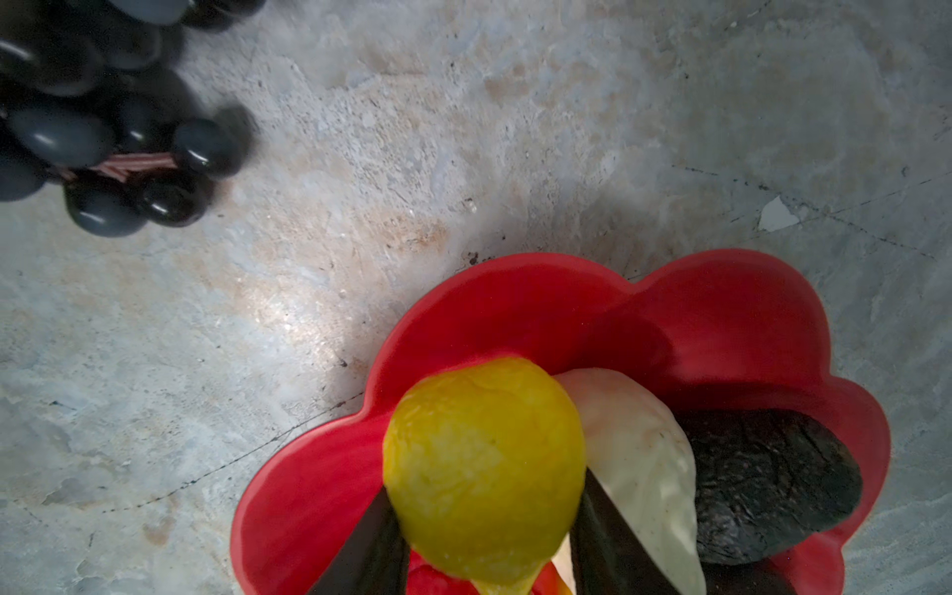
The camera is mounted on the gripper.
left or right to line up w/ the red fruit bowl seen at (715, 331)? right
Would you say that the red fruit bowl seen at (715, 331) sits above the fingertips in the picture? yes
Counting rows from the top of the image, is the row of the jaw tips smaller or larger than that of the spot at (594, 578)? smaller
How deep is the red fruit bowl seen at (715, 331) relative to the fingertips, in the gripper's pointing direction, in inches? approx. 1.8 inches
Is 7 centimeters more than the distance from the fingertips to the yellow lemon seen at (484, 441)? yes
